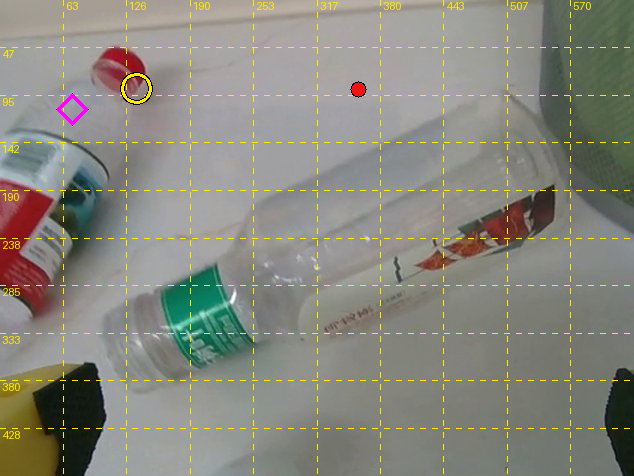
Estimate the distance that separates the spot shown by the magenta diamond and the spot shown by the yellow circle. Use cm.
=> ~6 cm.
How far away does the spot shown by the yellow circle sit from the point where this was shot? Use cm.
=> ~37 cm.
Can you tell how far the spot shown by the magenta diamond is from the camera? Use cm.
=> ~32 cm.
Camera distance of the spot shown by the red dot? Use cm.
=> ~35 cm.
